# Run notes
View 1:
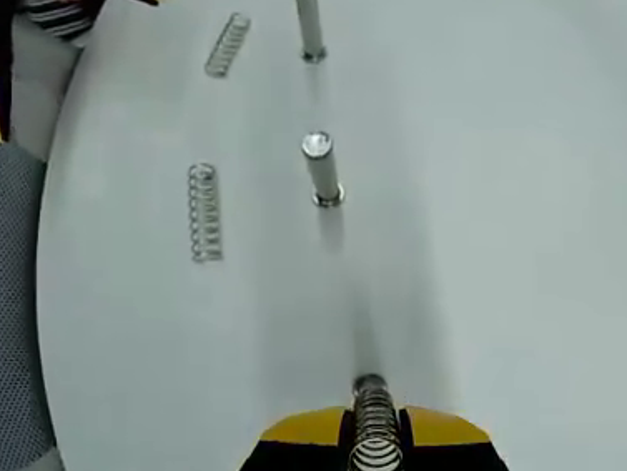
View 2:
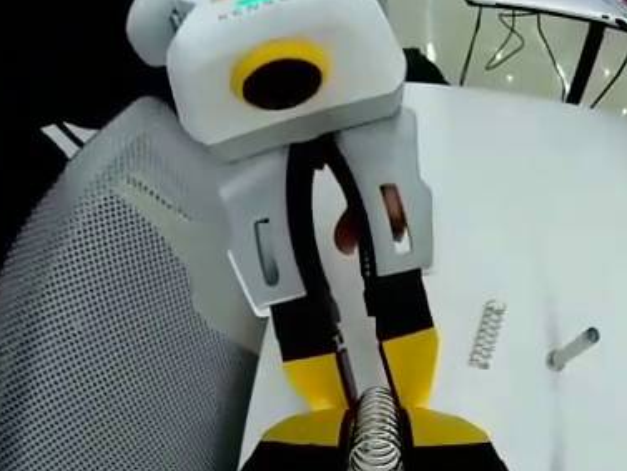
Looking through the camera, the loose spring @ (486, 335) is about twenty-three centimetres away.
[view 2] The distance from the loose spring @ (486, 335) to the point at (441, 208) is twelve centimetres.
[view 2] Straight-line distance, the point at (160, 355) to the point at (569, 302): thirty-one centimetres.
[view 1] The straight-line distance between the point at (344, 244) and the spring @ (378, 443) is ten centimetres.
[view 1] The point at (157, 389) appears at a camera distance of seventeen centimetres.
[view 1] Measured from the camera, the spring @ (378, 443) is eleven centimetres away.
